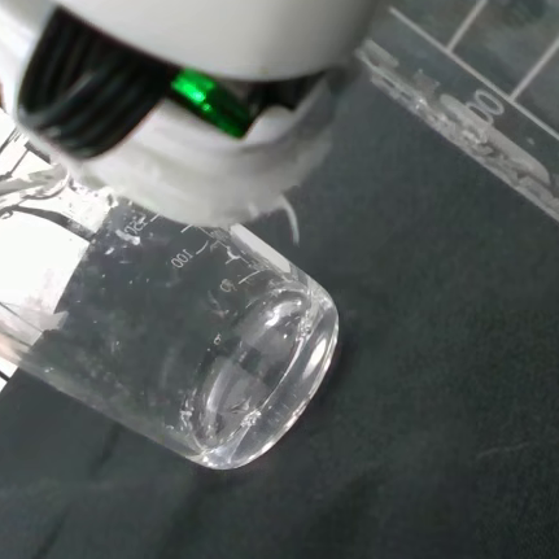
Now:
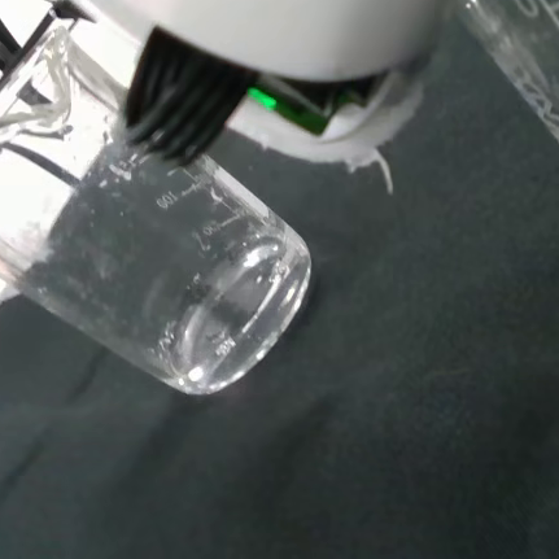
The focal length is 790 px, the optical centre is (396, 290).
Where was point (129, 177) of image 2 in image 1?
[137, 241]
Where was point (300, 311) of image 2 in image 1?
[329, 373]
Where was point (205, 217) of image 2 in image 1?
[222, 275]
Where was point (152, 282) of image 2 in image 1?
[167, 352]
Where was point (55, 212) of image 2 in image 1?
[57, 285]
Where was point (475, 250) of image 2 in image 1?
[523, 302]
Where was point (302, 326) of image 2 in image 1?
[333, 390]
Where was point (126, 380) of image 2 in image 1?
[147, 451]
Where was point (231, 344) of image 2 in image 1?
[256, 414]
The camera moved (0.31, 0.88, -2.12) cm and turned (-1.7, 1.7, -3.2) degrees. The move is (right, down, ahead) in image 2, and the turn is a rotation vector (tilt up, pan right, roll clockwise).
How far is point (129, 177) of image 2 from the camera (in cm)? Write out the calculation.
In image 1: (137, 241)
Lens distortion: small
Without the rotation = (137, 241) rotated by (1.7, -1.7, 3.2) degrees = (114, 202)
Parallax in y = 202 − 177 = 25 px
Pixels from centre = 202 − 290 = -88 px
Depth = (focal length × move down − pixels from centre × move ahead) / parallax = (790 × 0.88 − (-88) × (-2.12)) / 25 = (695.2 − 186.56) / 25 = 508.64 / 25 = 20.3 cm
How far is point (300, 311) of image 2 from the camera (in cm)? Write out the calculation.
In image 1: (329, 373)
Lens distortion: small
Without the rotation = (329, 373) rotated by (1.7, -1.7, 3.2) degrees = (302, 345)
Parallax in y = 345 − 311 = 34 px
Pixels from centre = 345 − 290 = 55 px
Depth = (focal length × move down − pixels from centre × move ahead) / parallax = (790 × 0.88 − 55 × (-2.12)) / 34 = (695.2 − (-116.6)) / 34 = 811.8 / 34 = 23.9 cm
